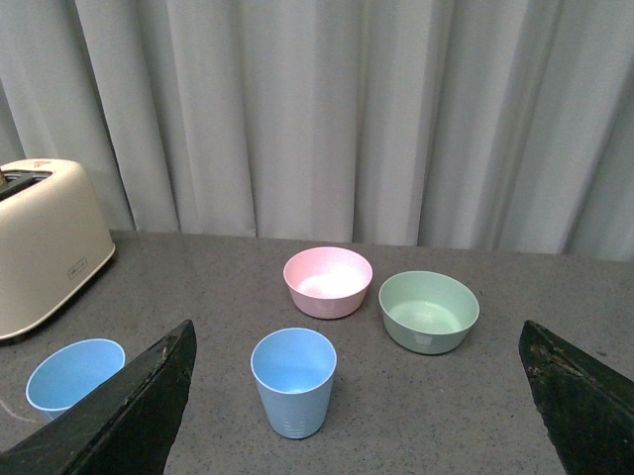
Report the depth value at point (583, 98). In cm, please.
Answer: Maybe 55.1 cm.
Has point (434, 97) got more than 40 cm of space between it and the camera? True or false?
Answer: true
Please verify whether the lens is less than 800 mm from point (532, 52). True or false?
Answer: true
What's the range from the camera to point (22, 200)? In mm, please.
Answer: The depth is 469 mm.
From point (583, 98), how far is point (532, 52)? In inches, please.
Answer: Looks like 3.9 in.
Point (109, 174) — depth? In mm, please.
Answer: 665 mm or so.
